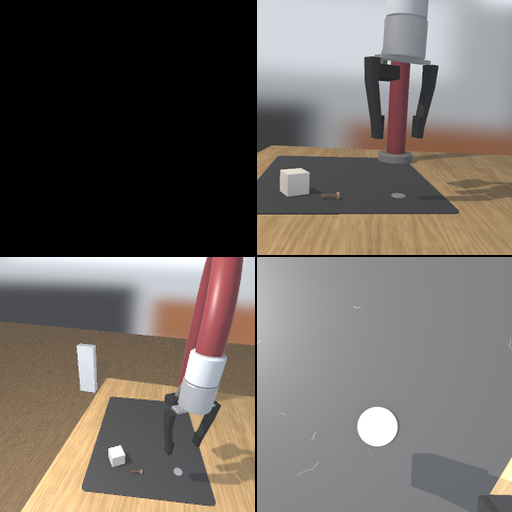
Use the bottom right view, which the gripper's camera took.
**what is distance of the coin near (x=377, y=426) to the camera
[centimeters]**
Roughly 19.5cm from the viewpoint.

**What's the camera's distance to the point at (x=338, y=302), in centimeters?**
The camera is 18.7cm from the point at (x=338, y=302).

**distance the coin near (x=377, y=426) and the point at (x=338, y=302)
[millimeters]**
My estimate is 75mm.

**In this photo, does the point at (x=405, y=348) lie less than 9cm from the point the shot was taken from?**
No

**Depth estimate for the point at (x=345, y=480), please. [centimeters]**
About 20.1cm.

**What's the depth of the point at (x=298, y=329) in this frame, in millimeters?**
Around 187mm.

